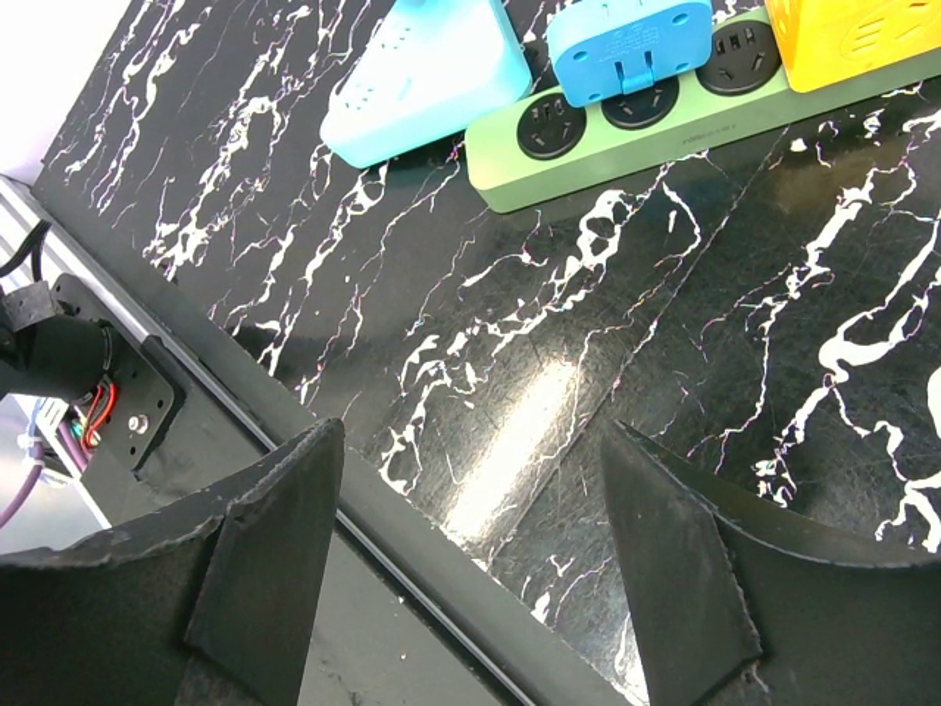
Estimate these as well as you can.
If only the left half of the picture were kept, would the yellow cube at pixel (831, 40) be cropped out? yes
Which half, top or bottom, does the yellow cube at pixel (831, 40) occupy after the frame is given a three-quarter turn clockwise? top
